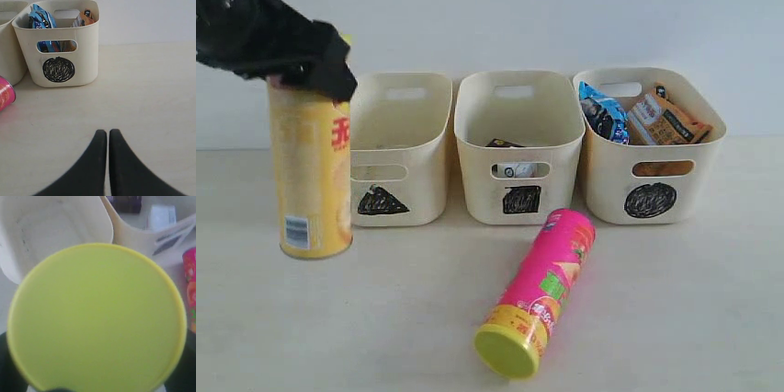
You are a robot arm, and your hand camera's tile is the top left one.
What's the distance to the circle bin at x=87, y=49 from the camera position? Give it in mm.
approximately 419 mm
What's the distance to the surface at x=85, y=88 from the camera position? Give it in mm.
approximately 473 mm
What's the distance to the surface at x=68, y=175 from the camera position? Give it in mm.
approximately 72 mm
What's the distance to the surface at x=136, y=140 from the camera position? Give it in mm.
approximately 342 mm
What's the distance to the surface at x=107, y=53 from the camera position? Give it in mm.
approximately 619 mm
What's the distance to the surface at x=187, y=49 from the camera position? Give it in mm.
approximately 620 mm
